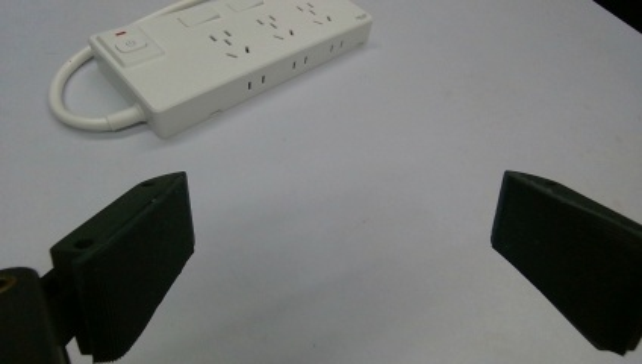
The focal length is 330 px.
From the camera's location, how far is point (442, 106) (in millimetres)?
283

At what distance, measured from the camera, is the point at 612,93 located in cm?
35.5

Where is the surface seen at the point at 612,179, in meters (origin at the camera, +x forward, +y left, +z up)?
(0.273, -0.244, 0.002)

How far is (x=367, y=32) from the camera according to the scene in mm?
304

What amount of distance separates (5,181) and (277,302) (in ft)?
0.543

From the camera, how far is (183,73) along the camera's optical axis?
217 mm

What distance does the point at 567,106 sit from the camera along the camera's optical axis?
1.053 feet

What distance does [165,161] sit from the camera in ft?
0.677

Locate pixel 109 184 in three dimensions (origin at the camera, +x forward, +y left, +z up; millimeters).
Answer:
(191, 124, -1)

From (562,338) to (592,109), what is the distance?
0.832 ft

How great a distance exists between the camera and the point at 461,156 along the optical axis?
25.3cm

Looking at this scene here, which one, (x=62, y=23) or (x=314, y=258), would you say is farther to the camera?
(x=62, y=23)

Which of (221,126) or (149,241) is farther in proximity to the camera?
(221,126)

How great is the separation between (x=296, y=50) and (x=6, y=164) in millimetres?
196

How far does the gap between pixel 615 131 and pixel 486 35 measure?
16.1 cm

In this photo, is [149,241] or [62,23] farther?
[62,23]

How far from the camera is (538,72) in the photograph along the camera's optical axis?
0.348m

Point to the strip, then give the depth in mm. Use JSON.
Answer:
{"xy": [233, 58], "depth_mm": 234}
